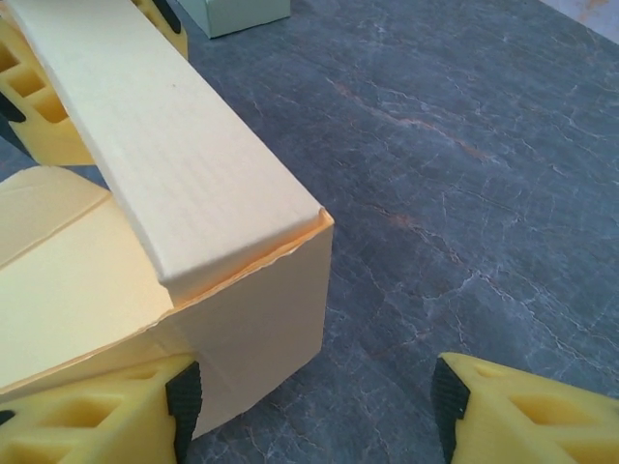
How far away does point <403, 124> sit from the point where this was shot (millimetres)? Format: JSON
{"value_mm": 336}

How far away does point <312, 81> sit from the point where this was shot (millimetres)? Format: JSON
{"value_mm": 376}

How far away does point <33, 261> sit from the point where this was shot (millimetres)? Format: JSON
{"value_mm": 208}

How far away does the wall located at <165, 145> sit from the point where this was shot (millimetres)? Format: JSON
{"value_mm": 94}

